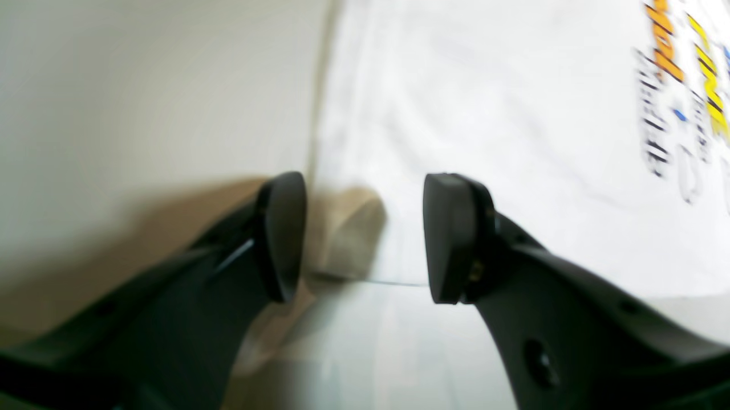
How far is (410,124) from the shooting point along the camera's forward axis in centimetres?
14.5

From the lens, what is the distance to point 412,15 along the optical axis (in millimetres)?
152

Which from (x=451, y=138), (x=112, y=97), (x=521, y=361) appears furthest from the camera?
(x=451, y=138)

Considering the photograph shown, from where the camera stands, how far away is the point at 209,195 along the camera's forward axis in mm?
111

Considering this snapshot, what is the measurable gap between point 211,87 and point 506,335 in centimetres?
12.6

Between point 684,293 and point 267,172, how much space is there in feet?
0.908

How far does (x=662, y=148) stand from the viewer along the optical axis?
0.215 metres

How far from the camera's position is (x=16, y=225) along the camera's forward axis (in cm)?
9.1

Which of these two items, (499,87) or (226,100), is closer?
(226,100)

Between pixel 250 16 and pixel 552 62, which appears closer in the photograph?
pixel 250 16

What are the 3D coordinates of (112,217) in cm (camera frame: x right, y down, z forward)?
(-8.4, 0.3, 10.0)

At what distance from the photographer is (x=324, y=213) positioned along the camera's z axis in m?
0.126

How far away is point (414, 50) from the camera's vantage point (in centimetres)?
15.0

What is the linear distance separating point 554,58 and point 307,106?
6.17 inches

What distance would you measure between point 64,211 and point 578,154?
23.9 cm

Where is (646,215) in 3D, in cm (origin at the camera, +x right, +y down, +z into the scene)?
(18.0, 0.5, 20.1)

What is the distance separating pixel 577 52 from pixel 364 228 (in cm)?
18.2

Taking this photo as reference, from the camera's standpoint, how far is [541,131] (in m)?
0.175

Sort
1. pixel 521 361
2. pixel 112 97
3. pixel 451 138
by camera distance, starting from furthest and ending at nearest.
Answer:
1. pixel 451 138
2. pixel 112 97
3. pixel 521 361

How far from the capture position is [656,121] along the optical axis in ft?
0.711

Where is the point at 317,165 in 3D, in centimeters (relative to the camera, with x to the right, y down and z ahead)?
(-2.2, -1.8, 12.7)

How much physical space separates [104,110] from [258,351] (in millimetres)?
98

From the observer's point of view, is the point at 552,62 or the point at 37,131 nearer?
the point at 37,131
